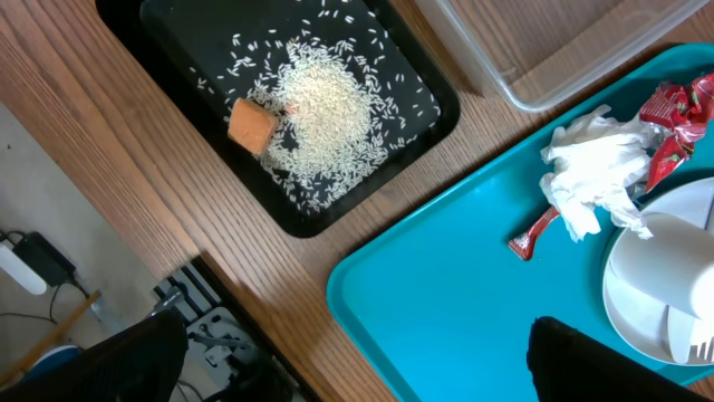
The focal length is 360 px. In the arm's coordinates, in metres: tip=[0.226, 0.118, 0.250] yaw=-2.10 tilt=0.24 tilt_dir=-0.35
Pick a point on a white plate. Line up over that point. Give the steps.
White plate: at (636, 310)
Spot straight below the gripper: (369, 178)
Gap right in the image ≈ 0.266 m
Gap up in the image ≈ -0.127 m
Image right, in the arm's axes = (cos(yaw), sin(yaw)) = (cos(-2.10), sin(-2.10)) = (-0.505, -0.863)
Image up, in the arm's axes = (-sin(yaw), cos(yaw)) = (0.863, -0.505)
Move = gap right × image right + gap up × image up = 0.266 × (-0.505, -0.863) + (-0.127) × (0.863, -0.505) = (-0.244, -0.165) m
Goal = tip + move = (0.226, 0.118) + (-0.244, -0.165) = (-0.018, -0.047) m
Length of the move = √((-0.244)² + (-0.165)²) = 0.295 m
Lined up before the move (within 0.02 m)? 0.295 ≥ 0.02, so no
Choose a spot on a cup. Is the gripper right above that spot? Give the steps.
Cup: at (663, 264)
Spot straight below the gripper: (369, 178)
Gap right in the image ≈ 0.239 m
Gap up in the image ≈ -0.057 m
Image right, in the arm's axes = (cos(yaw), sin(yaw)) = (cos(-2.10), sin(-2.10)) = (-0.505, -0.863)
Image up, in the arm's axes = (-sin(yaw), cos(yaw)) = (0.863, -0.505)
Move = gap right × image right + gap up × image up = 0.239 × (-0.505, -0.863) + (-0.057) × (0.863, -0.505) = (-0.170, -0.177) m
Goal = tip + move = (0.226, 0.118) + (-0.170, -0.177) = (0.056, -0.059) m
Length of the move = √((-0.170)² + (-0.177)²) = 0.245 m
Lined up (within 0.02 m)? 0.245 ≥ 0.02, so no
